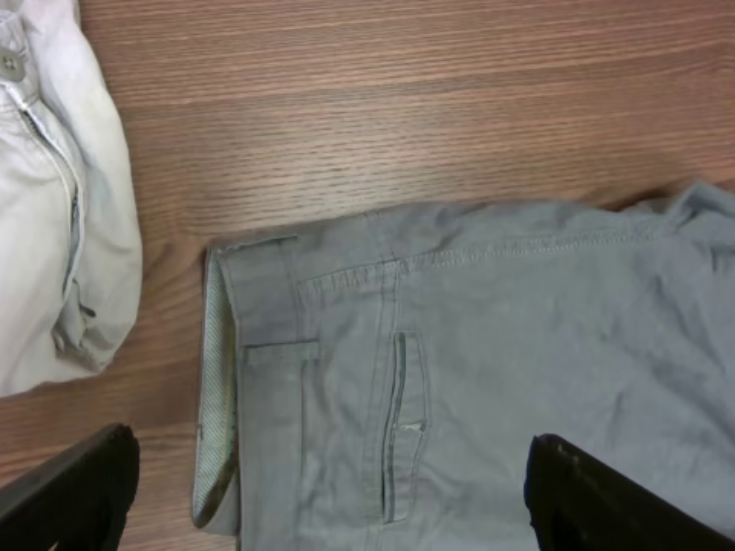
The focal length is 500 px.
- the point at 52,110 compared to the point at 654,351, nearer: the point at 52,110
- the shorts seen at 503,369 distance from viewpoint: 377 mm
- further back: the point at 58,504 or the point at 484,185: the point at 484,185
